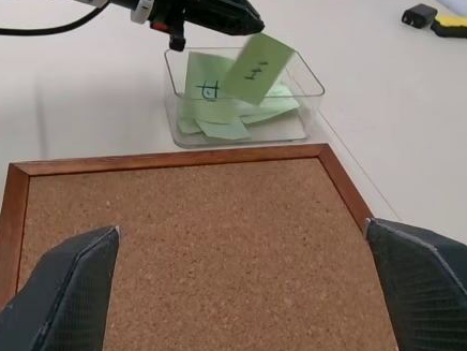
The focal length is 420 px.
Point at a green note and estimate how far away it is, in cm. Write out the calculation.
Position in the image: (262, 60)
Opposite edges: (238, 97), (275, 40)
Apparent span = sqrt((275 - 238)^2 + (97 - 40)^2) = 68 px
Physical span ≈ 6.8 cm
Depth = focal length * physical span / apparent span = 420 * 6.8 / 68 = 42.0 cm
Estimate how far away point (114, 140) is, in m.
0.407
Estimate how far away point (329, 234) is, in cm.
33.2
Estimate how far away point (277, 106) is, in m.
0.446
